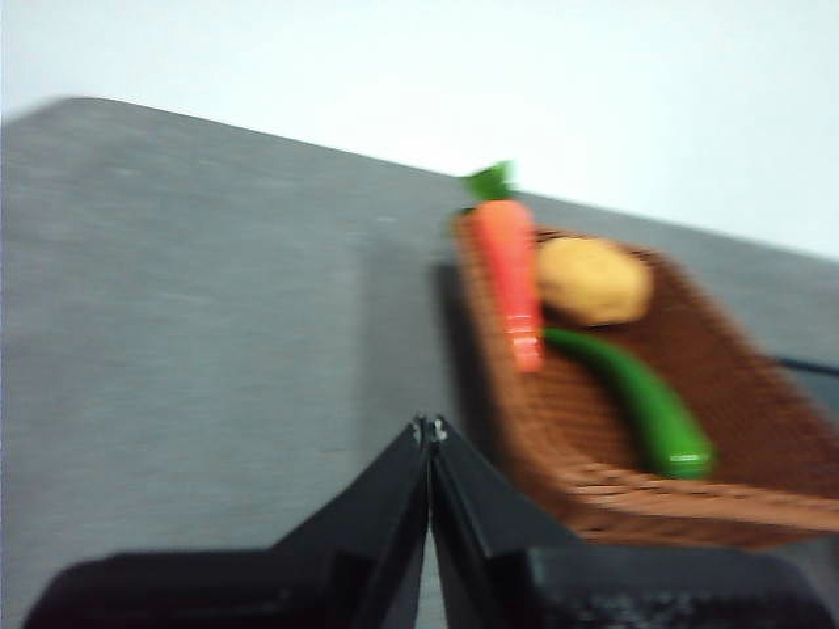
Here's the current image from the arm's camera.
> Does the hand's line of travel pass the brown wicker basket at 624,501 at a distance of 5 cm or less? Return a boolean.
False
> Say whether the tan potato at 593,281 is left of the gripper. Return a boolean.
False
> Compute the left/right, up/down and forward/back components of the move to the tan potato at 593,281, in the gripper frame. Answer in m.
right: 0.117, down: 0.056, forward: 0.305
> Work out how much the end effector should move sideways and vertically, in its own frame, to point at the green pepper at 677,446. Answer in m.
right: 0.128, down: 0.102
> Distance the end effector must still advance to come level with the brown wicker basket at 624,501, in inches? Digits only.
3.4
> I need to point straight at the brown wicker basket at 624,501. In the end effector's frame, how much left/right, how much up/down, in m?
right: 0.075, down: 0.078
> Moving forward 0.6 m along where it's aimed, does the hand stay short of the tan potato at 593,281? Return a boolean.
False
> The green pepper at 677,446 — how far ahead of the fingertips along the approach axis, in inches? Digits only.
6.4
